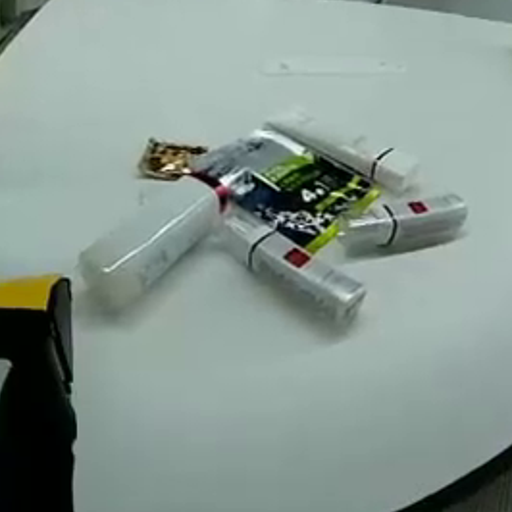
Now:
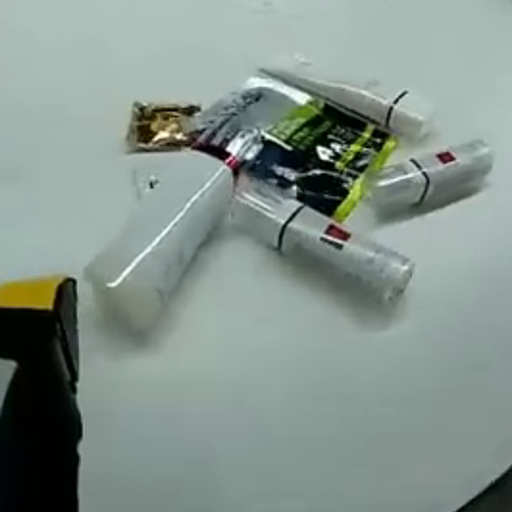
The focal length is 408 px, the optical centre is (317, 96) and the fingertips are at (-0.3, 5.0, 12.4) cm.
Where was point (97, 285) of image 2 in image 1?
[88, 264]
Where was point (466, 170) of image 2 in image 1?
[438, 219]
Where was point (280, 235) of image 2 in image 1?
[250, 253]
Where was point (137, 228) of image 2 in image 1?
[128, 229]
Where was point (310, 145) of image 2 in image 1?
[297, 188]
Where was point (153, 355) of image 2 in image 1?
[128, 331]
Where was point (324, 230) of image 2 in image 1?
[287, 252]
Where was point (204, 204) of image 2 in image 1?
[191, 220]
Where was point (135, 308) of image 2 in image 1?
[117, 291]
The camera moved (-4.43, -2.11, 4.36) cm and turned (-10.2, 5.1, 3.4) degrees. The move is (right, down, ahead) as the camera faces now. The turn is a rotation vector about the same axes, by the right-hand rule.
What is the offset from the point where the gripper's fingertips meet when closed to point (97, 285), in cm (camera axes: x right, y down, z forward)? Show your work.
Match in image 1: (88, 264)
Lens distortion: noticeable, but triangulation still works here
Corrected for the turn = (88, 264) rotated by (10.2, -5.1, -3.4) degrees = (62, 205)
Parallax in y = 205 - 285 = -80 px
Pixels from centre = 205 - 96 = 109 px
Depth = (focal length × move down - pixels from centre × move ahead) / parallax = (408 × (-2.11) - 109 × 4.36) / (-80) = (-860.88 - 475.24) / (-80) = -1336.12 / (-80) = 16.7 cm
Right of the camera ≈ -11.1 cm
Down from the camera ≈ 9.5 cm
From the fingertips = (right, down, depth) - fingertips = (-11.1, 9.5, 16.7) - (-0.3, 5.0, 12.4) = (-10.8, 4.5, 4.3) cm
If I closed now, would that point be between the fingertips? no
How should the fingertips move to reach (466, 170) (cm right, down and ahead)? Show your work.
Match in image 1: (438, 219)
Lens distortion: noticeable, but triangulation still works here
Corrected for the turn = (438, 219) rotated by (10.2, -5.1, -3.4) degrees = (400, 135)
Parallax in x = 400 - 466 = -66 px
Pixels from centre = 400 - 317 = 83 px
Depth = (focal length × move right - pixels from centre × move ahead) / parallax = (408 × (-4.43) - 83 × 4.36) / (-66) = (-1807.44 - 361.88) / (-66) = -2169.32 / (-66) = 32.9 cm
Right of the camera ≈ 12.8 cm
Down from the camera ≈ 6.3 cm
From the fingertips = (right, down, depth) - fingertips = (12.8, 6.3, 32.9) - (-0.3, 5.0, 12.4) = (13.1, 1.3, 20.5) cm
If I closed now, would that point be between the fingertips? no
